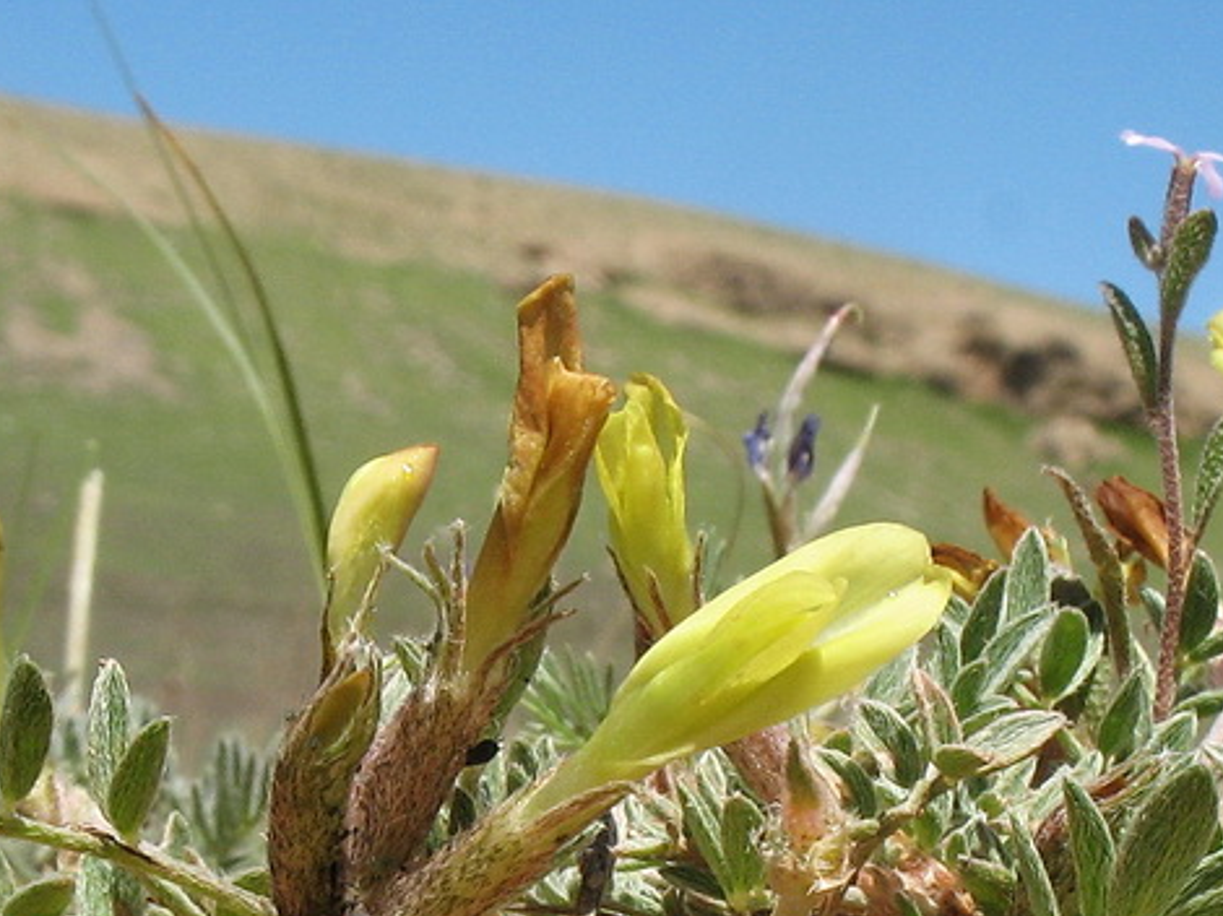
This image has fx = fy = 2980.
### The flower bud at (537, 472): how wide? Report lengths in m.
0.004

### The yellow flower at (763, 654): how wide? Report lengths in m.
0.007

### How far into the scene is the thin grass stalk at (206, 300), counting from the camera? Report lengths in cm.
20.9

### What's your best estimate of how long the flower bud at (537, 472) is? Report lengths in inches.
0.8

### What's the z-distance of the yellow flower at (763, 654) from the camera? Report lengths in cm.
15.2

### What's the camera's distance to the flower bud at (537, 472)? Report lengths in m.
0.152

